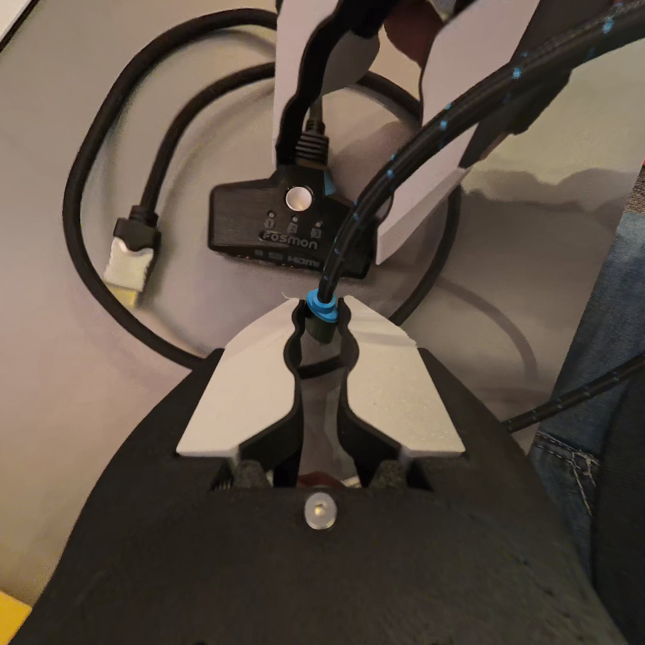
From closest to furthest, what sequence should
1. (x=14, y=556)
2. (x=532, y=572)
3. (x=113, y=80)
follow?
(x=532, y=572), (x=14, y=556), (x=113, y=80)

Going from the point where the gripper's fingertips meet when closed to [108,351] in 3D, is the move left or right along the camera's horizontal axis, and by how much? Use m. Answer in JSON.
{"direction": "left", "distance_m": 0.122}

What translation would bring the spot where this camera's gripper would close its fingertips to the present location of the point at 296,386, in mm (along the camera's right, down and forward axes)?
(-8, 29, -64)

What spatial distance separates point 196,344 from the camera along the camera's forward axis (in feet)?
0.517

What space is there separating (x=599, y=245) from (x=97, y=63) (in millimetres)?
347

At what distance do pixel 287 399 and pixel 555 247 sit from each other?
202 millimetres

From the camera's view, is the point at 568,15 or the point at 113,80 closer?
the point at 568,15

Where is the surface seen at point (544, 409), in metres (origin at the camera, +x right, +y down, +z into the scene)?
(0.124, 0.048, 0.151)

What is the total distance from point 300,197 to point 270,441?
0.421ft

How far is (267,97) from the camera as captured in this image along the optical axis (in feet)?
0.586

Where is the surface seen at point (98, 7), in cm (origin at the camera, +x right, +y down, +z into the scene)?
(-14.9, -21.0, 18.0)

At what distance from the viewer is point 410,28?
0.124 metres

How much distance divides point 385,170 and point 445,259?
0.369 ft

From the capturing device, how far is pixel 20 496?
143 mm

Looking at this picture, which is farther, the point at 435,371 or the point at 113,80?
the point at 113,80

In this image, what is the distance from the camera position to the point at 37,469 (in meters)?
0.145

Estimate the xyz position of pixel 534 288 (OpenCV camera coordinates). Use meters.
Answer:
(0.134, -0.022, 0.171)

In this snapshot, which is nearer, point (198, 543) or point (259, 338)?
point (198, 543)

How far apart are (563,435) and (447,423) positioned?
0.610 feet

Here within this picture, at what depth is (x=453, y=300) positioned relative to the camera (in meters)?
0.168

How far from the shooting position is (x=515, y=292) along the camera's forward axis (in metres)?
0.170

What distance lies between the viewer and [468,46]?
0.269 feet

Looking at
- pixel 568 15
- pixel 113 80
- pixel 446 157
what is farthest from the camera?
pixel 113 80

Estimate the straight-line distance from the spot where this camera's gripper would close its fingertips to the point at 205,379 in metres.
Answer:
0.076

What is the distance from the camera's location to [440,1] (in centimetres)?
10.3

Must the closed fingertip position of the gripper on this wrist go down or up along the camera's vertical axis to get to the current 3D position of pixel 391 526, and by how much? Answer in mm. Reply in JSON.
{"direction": "down", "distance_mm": 46}

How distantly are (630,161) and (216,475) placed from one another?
0.990 ft
